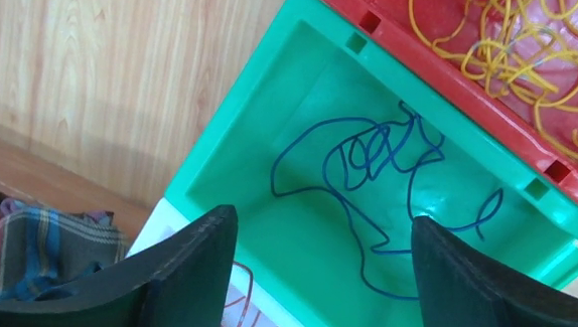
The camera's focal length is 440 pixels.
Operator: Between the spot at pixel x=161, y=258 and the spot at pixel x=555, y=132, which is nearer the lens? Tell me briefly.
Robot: The spot at pixel x=161, y=258 is in front.
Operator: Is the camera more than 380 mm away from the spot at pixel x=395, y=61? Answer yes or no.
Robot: no
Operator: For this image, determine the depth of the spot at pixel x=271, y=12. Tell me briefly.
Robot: Somewhere near 263 mm.
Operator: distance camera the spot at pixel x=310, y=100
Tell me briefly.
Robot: 260 mm or so.
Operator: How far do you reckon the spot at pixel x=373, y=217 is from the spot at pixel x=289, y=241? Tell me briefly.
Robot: Somewhere around 53 mm.
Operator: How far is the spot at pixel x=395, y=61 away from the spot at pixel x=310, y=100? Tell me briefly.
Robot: It's about 99 mm.
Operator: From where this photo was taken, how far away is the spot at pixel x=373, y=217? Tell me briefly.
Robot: It's about 258 mm away.
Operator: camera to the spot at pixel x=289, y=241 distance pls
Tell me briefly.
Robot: It's 244 mm away.
